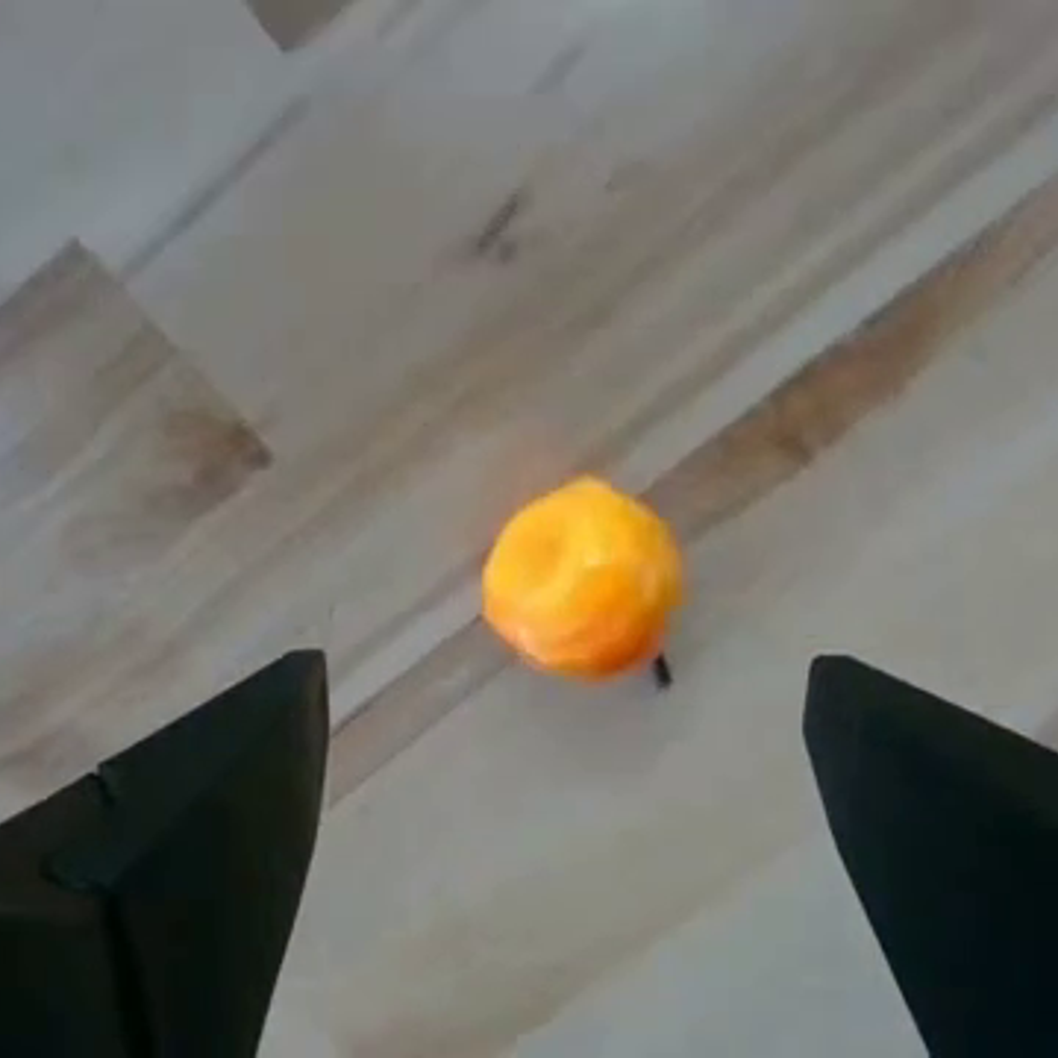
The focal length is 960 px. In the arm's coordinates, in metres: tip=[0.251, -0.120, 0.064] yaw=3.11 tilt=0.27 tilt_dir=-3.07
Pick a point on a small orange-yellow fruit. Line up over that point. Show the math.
Small orange-yellow fruit: at (583, 556)
Where the gripper would land: (444, 542)
Error right in the picture ≈ 0.015 m
Error up in the picture ≈ 0.004 m
Picture right, in the arm's axes = (cos(yaw), sin(yaw)) = (cos(3.11), sin(3.11)) = (-1.000, 0.032)
Picture up, in the arm's axes = (-sin(yaw), cos(yaw)) = (-0.032, -1.000)
Move = error right × picture right + error up × picture up = 0.015 × (-1.000, 0.032) + 0.004 × (-0.032, -1.000) = (-0.015, -0.004) m
Goal = tip + move = (0.251, -0.120) + (-0.015, -0.004) = (0.236, -0.124) m
Distance to move = √((-0.015)² + (-0.004)²) = 0.016 m
Already lined up (within 0.02 m)? 0.016 < 0.02, so yes
